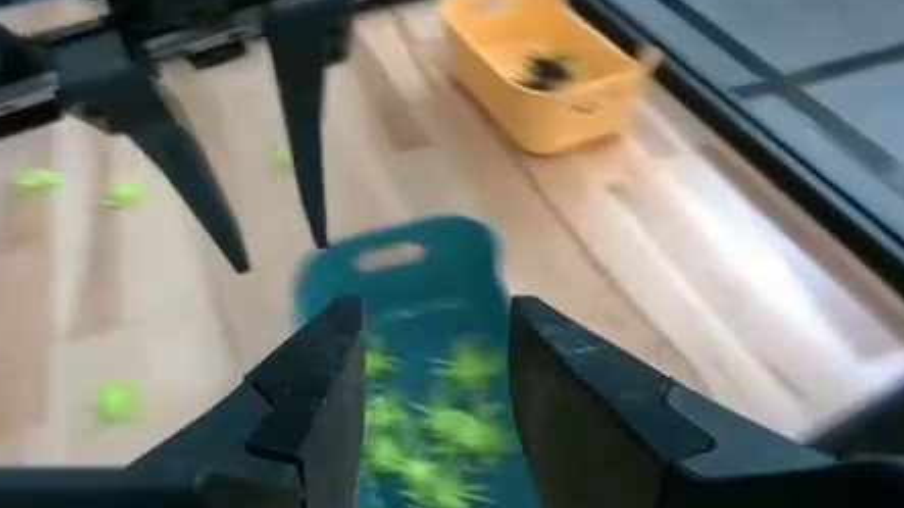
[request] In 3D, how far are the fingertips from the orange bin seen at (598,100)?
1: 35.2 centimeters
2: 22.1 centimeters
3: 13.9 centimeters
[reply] 1
